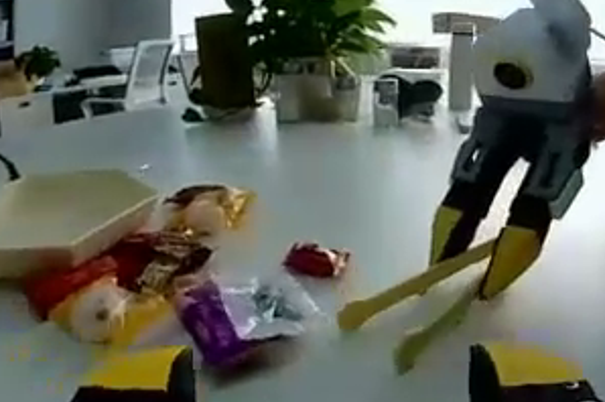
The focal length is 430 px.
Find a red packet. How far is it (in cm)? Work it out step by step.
Position in the image: (317, 262)
Endpoints: (286, 254), (343, 267)
Size in the image = sqrt((343 - 286)^2 + (267 - 254)^2) = 58 px
Physical size ≈ 4.0 cm
Distance from the camera = focal length * physical size / size in the image = 430 * 4.0 / 58 = 29.7 cm
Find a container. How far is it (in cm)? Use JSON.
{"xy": [49, 218], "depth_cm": 34.1}
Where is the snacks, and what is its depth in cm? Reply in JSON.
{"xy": [141, 279], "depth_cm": 24.5}
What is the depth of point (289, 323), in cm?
20.2
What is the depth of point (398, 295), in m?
0.230
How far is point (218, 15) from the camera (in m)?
1.021
